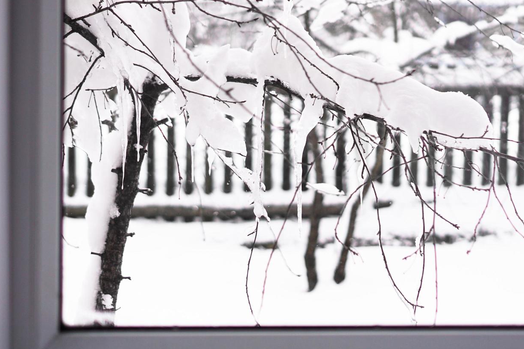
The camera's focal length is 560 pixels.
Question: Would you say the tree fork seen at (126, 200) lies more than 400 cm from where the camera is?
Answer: no

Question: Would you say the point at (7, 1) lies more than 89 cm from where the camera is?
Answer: yes

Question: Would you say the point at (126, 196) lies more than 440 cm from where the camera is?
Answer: no

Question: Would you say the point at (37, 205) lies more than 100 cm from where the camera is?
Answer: yes

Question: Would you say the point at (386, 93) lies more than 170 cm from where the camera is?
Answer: yes

